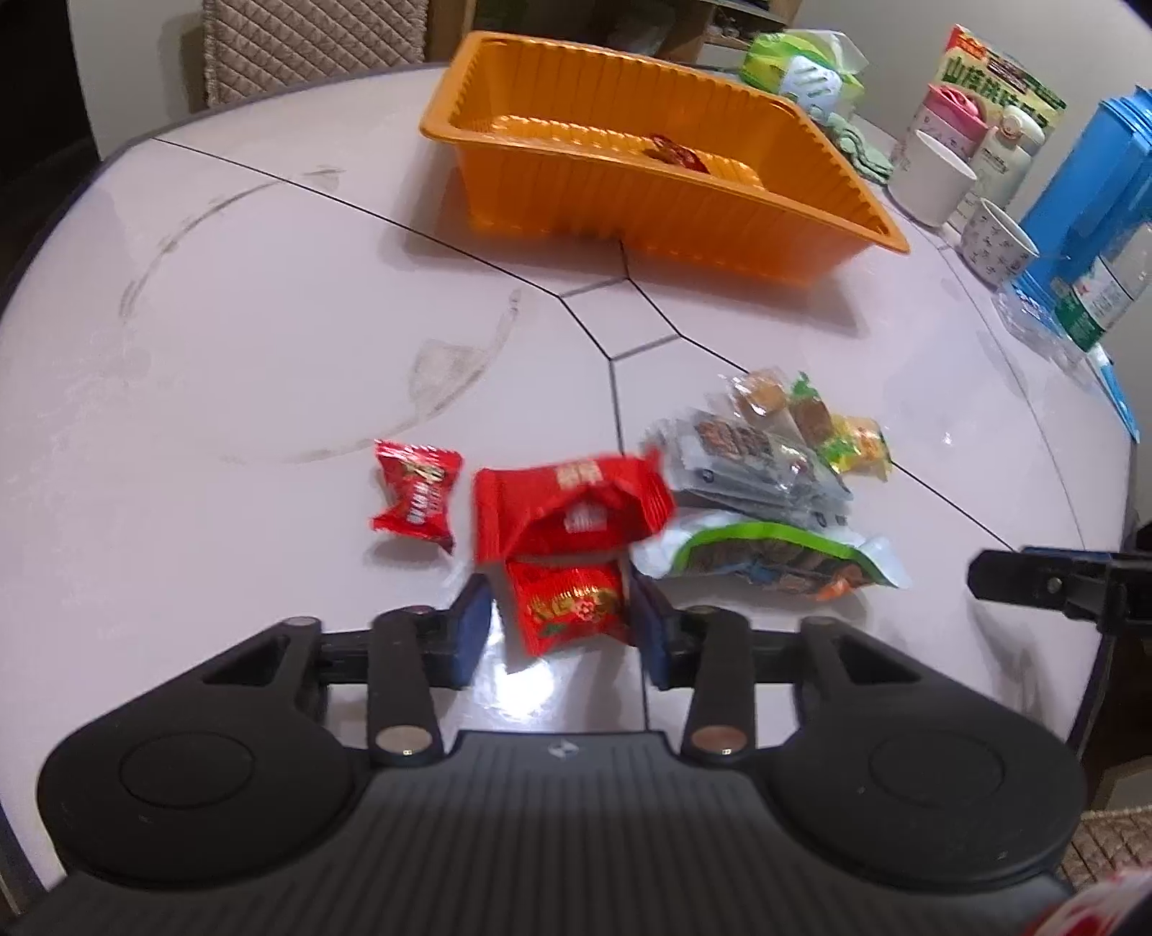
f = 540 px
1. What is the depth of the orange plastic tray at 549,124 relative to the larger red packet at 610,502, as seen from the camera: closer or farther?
Farther
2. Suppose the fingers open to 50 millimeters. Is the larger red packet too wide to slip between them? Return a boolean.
False
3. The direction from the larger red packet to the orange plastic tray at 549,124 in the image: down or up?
Up
